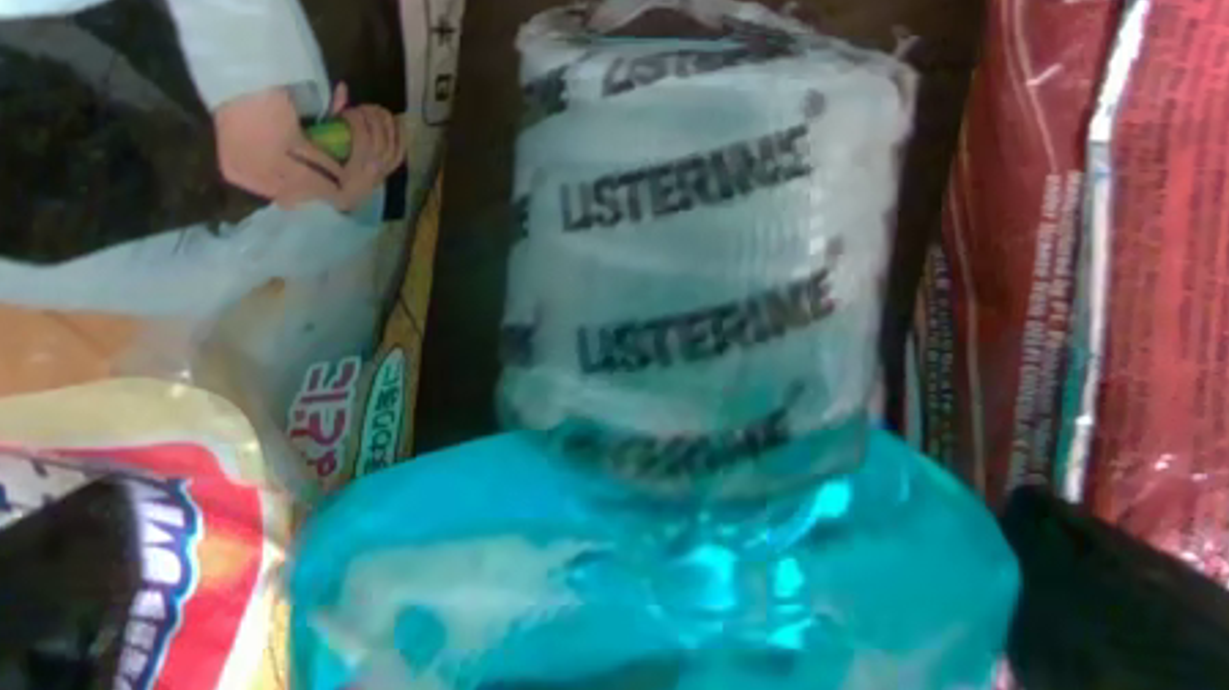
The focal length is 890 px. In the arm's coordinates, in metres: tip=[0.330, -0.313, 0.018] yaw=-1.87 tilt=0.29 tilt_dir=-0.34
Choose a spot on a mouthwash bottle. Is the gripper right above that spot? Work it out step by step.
Mouthwash bottle: at (691, 551)
Spot straight below the gripper: (545, 537)
Gap right in the image ≈ 0.012 m
Gap up in the image ≈ 0.008 m
Image right, in the arm's axes = (cos(yaw), sin(yaw)) = (cos(-1.87), sin(-1.87)) = (-0.295, -0.956)
Image up, in the arm's axes = (-sin(yaw), cos(yaw)) = (0.956, -0.295)
Move = gap right × image right + gap up × image up = 0.012 × (-0.295, -0.956) + 0.008 × (0.956, -0.295) = (0.004, -0.014) m
Target = tip + move = (0.330, -0.313) + (0.004, -0.014) = (0.334, -0.327) m
Distance to move = √(0.004² + (-0.014)²) = 0.015 m
Lined up (within 0.02 m)? 0.015 < 0.02, so yes
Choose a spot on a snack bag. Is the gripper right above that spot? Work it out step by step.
Snack bag: at (1170, 357)
Spot straight below the gripper: (545, 537)
Gap right in the image ≈ 0.069 m
Gap up in the image ≈ 0.018 m
Image right, in the arm's axes = (cos(yaw), sin(yaw)) = (cos(-1.87), sin(-1.87)) = (-0.295, -0.956)
Image up, in the arm's axes = (-sin(yaw), cos(yaw)) = (0.956, -0.295)
Move = gap right × image right + gap up × image up = 0.069 × (-0.295, -0.956) + 0.018 × (0.956, -0.295) = (-0.003, -0.071) m
Target = tip + move = (0.330, -0.313) + (-0.003, -0.071) = (0.327, -0.384) m
Distance to move = √((-0.003)² + (-0.071)²) = 0.071 m
Lined up (within 0.02 m)? 0.071 ≥ 0.02, so no
